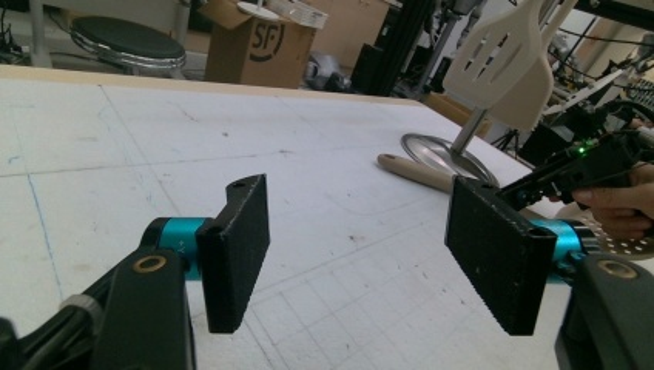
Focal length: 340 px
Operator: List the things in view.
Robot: Gripper, table, kitchen utensils, stand, stool, cardboard box, hand
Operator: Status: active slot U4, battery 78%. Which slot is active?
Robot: The active slot is U4.
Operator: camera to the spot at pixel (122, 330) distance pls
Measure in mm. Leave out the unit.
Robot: 50
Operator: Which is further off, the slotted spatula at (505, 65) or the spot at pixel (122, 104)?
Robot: slotted spatula at (505, 65)
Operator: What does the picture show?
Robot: A black gripper with teal parts reaches over a marked white table, with kitchen utensils on a metal stand and a hand at the right.
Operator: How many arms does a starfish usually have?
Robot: Usually five
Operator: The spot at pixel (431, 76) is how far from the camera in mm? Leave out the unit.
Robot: 3656
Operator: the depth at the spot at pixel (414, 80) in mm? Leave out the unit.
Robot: 3582
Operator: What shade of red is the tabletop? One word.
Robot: White
